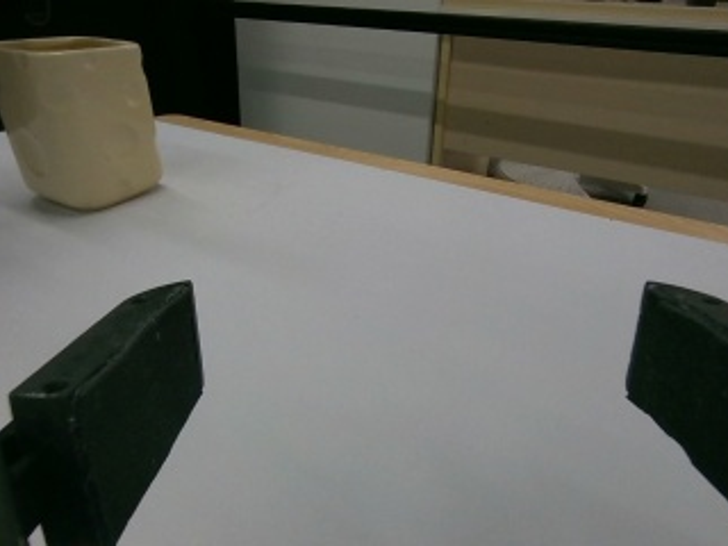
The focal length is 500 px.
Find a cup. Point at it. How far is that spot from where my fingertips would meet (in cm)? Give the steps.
Where the fingertips would meet: at (408, 310), depth ≈ 11.2 cm
Cup: at (67, 83), depth ≈ 31.9 cm
Ahead = object depth - fingertip depth = 31.9 - 11.2 = 20.7 cm
Right of the fingertips ≈ -20.6 cm
Down from the fingertips ≈ -13.3 cm
Total distance = sqrt(ahead^2 + right^2 + down^2) = sqrt(20.7^2 + (-20.6)^2 + (-13.3)^2) = 32.1 cm
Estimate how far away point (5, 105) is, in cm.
34.3
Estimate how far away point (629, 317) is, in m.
0.273
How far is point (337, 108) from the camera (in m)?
1.670
